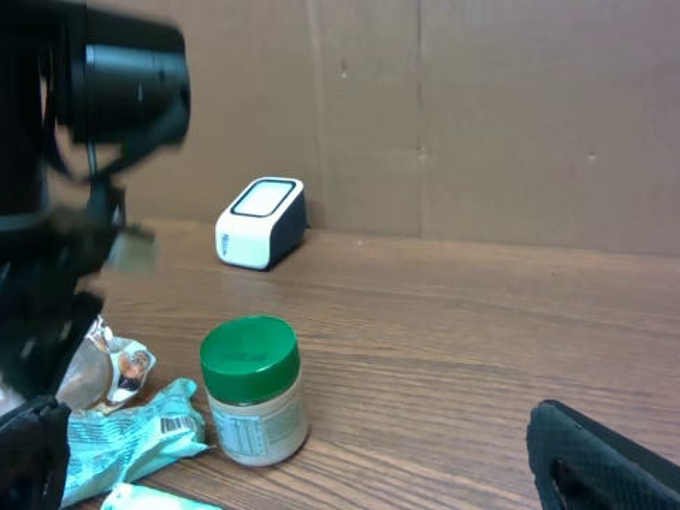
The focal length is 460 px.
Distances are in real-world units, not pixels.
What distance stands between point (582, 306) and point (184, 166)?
623 millimetres

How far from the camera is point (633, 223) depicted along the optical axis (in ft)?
1.806

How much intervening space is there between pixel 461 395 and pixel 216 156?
1.795 feet

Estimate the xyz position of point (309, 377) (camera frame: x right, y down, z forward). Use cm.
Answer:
(-2.7, 10.6, 39.8)

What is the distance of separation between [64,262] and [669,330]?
483mm

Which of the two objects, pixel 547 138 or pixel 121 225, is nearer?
pixel 121 225

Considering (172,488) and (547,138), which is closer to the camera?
(172,488)

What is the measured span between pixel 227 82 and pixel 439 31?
314 mm

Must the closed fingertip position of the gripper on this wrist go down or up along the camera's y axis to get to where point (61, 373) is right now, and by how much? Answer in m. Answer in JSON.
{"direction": "down", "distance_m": 0.035}

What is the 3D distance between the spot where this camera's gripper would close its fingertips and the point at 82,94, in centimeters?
19.9

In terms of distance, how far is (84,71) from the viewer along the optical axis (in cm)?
20.8

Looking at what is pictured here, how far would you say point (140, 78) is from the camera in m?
0.223

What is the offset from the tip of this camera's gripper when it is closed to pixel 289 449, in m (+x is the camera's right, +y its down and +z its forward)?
(-0.028, 0.100, 0.220)

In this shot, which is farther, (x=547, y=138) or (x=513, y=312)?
(x=547, y=138)

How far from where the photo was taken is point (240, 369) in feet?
0.929

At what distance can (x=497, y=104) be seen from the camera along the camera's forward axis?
21.70 inches

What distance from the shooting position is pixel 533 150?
55.8 cm

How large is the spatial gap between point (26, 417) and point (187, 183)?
755mm

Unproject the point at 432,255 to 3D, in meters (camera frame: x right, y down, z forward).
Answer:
(0.117, 0.001, 0.597)

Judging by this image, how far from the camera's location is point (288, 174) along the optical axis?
696 mm

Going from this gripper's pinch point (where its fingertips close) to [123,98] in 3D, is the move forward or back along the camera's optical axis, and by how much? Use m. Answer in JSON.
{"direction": "forward", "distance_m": 0.126}

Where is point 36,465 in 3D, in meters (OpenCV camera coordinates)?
(-0.052, 0.036, 0.075)

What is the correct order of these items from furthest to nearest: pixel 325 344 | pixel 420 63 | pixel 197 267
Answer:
pixel 197 267, pixel 420 63, pixel 325 344

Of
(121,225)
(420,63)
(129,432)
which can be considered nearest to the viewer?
(121,225)

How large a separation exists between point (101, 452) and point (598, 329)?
425 mm

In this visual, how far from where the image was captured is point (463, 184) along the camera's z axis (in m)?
0.604

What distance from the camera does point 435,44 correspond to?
54.9cm
